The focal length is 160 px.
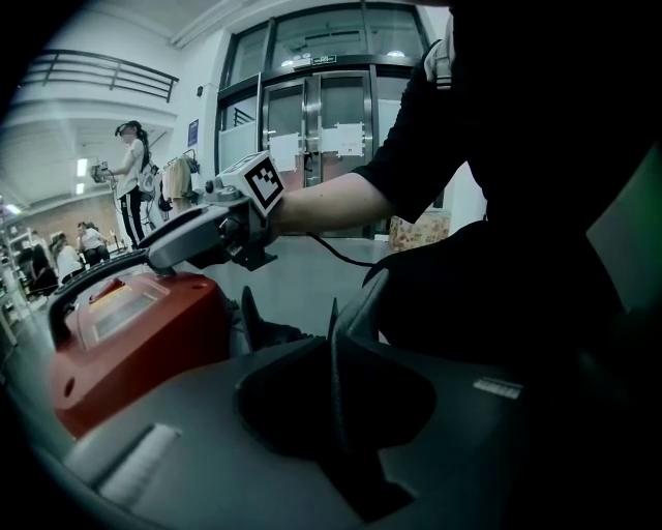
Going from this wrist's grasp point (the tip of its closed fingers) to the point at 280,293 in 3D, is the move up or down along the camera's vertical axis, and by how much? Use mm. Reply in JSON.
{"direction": "down", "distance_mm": 136}

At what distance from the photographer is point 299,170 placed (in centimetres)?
197.2

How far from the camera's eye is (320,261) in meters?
1.364

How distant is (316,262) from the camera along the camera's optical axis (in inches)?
52.67

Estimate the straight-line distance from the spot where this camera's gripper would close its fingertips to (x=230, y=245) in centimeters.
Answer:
19.4

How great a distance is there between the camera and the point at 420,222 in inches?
58.49

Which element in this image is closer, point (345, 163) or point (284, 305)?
point (284, 305)

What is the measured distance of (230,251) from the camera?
20.7 cm

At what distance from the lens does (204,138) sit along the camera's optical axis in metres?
1.721

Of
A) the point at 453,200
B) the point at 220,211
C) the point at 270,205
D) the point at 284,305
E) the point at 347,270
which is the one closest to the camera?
the point at 220,211

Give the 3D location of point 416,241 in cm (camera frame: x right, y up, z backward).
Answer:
(94.3, 21.4, -156.7)

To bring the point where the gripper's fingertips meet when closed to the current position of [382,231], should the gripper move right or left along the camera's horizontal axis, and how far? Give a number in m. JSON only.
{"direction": "right", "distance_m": 0.717}

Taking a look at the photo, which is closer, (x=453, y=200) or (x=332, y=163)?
(x=453, y=200)

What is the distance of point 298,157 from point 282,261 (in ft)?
5.011

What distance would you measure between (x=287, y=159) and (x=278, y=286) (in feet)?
6.206

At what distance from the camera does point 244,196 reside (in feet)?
0.589

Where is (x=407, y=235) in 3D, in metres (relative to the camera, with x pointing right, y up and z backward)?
(0.830, 0.278, -1.565)

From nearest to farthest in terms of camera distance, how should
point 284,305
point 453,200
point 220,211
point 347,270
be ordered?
point 220,211
point 284,305
point 347,270
point 453,200

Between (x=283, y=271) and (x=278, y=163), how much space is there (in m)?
1.746

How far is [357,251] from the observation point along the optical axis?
1.665 meters

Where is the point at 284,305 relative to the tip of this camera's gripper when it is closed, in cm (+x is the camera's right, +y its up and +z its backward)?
(-23.9, -17.8, -66.9)

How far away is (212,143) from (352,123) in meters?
2.292

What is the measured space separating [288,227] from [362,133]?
2151 mm

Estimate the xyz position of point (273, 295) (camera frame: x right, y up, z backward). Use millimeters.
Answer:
(-323, -198, -866)

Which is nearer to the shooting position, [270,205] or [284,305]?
[270,205]

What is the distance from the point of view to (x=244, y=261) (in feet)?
0.728

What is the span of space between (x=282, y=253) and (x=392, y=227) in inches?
50.29
